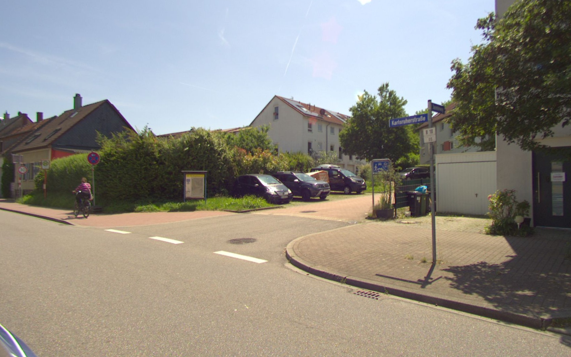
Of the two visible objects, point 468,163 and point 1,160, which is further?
point 1,160

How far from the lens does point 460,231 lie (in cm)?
894

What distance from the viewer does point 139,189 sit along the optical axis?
18.0m

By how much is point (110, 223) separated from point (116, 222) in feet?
0.82

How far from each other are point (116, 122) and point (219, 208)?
2486cm

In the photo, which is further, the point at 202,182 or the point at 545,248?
the point at 202,182

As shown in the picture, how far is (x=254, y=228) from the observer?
10.8 m

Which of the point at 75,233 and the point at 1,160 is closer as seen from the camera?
the point at 75,233

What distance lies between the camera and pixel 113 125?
35.6 m

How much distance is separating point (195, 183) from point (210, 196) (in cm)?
335

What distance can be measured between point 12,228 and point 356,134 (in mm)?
36065

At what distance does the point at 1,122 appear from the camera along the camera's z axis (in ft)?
190

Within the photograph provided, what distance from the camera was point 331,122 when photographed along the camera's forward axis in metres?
53.4

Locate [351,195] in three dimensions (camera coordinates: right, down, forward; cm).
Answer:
(456, 114, 2380)

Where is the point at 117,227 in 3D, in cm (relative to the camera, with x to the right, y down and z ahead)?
(-602, 170, 1281)

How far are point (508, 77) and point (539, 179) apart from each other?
192 inches

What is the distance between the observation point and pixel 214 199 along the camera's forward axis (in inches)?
732

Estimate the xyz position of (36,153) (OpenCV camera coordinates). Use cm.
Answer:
(-2336, -226, 3362)

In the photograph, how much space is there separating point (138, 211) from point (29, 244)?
7.73 meters

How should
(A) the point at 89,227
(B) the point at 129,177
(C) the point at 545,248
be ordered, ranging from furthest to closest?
(B) the point at 129,177 > (A) the point at 89,227 > (C) the point at 545,248

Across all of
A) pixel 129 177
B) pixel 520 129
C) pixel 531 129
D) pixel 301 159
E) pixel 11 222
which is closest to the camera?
pixel 531 129

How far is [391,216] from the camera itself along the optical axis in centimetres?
1227

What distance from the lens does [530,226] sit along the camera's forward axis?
8.42 m
